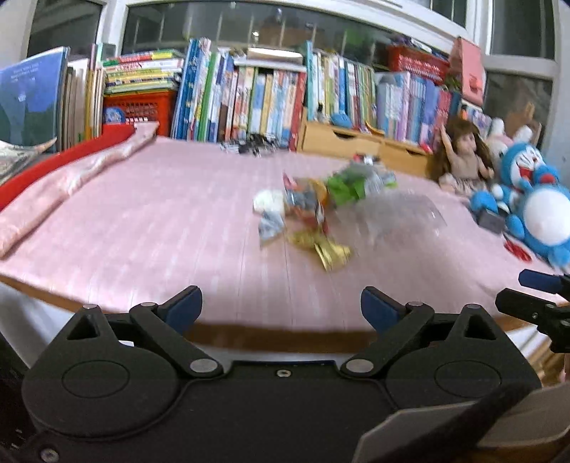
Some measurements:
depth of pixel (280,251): 0.281m
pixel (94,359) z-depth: 0.051m
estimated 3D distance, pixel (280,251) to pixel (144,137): 0.489m
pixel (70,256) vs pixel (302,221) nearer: pixel (70,256)
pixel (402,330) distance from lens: 0.075m
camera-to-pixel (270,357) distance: 0.195m
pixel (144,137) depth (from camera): 0.554m
